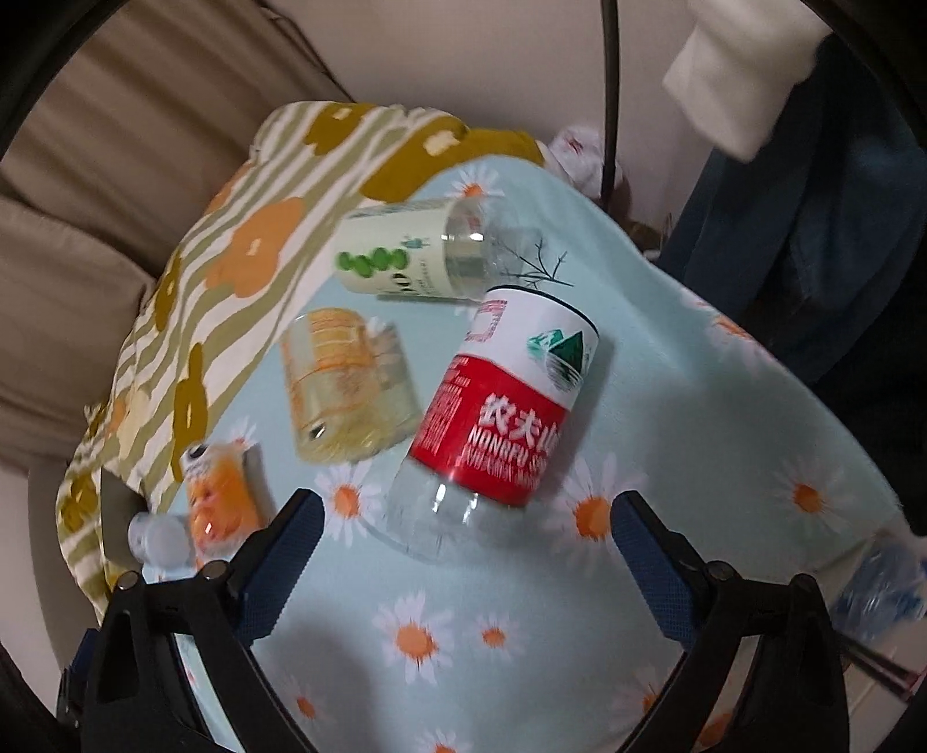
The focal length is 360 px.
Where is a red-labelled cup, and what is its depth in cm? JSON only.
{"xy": [499, 429], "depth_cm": 14.3}
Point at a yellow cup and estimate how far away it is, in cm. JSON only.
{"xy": [348, 388], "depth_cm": 18.5}
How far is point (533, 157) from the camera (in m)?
0.36
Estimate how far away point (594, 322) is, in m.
0.20
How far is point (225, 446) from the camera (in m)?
0.23
